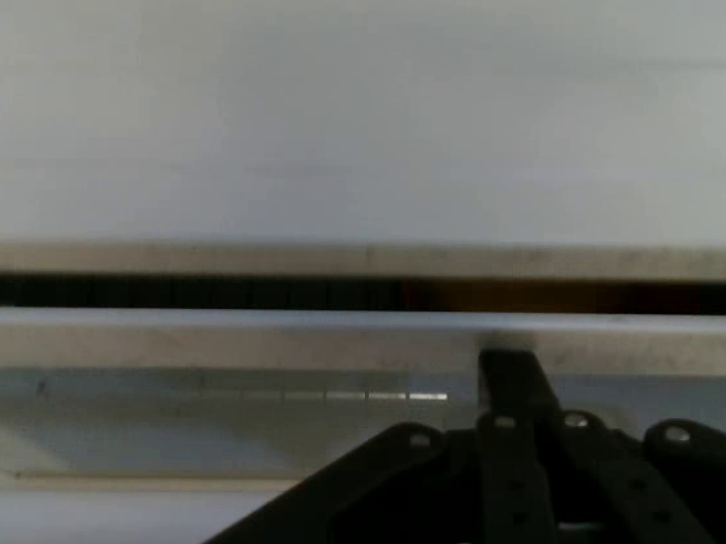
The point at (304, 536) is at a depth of 107 millimeters.
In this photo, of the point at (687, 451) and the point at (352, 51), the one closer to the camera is the point at (687, 451).
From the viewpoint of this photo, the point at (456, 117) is 194 millimeters away.
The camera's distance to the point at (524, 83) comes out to 197 millimeters.
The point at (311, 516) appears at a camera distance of 112 millimeters.
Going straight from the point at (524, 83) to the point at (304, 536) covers 131 millimeters.
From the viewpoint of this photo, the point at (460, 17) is 205 millimeters away.
